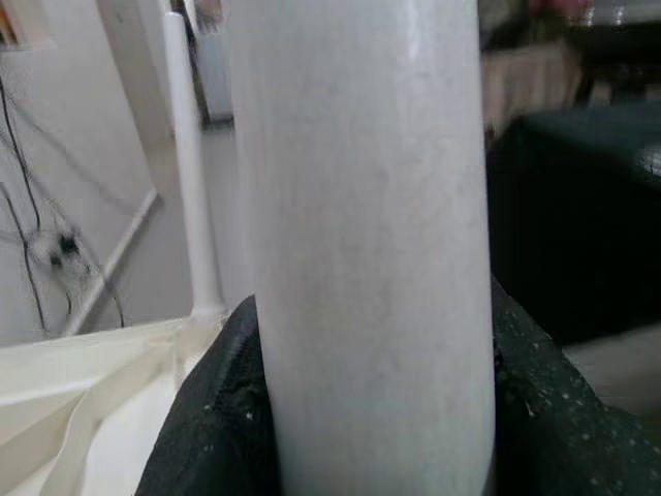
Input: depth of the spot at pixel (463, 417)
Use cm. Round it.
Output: 6 cm
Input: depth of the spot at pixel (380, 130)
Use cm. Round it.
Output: 5 cm
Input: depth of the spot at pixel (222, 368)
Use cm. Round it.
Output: 6 cm
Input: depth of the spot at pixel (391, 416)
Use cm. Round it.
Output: 5 cm
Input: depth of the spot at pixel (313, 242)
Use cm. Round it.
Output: 5 cm
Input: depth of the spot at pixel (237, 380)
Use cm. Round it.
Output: 6 cm
